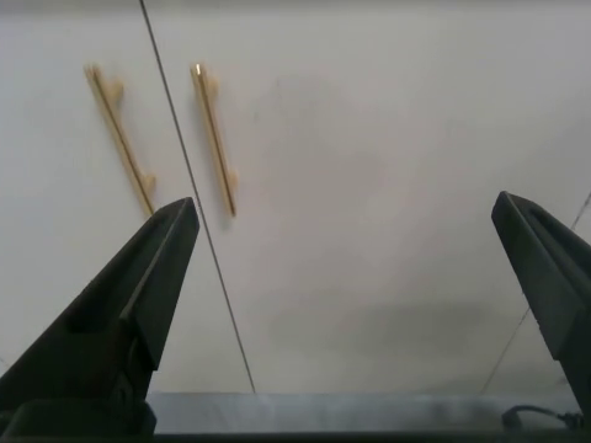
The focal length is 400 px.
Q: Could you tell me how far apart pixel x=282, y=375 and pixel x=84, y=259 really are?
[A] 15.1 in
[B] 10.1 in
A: [A] 15.1 in
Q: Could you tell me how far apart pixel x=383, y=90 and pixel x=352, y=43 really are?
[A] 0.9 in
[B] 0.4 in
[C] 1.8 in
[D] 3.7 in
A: [C] 1.8 in
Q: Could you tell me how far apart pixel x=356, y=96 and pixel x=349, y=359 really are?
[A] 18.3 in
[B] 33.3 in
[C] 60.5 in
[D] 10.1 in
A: [A] 18.3 in
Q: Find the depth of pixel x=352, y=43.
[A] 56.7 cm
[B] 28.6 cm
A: [B] 28.6 cm
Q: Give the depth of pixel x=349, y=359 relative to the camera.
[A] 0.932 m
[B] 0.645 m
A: [B] 0.645 m
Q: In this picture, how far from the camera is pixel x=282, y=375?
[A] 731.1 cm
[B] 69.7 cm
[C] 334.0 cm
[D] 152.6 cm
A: [B] 69.7 cm
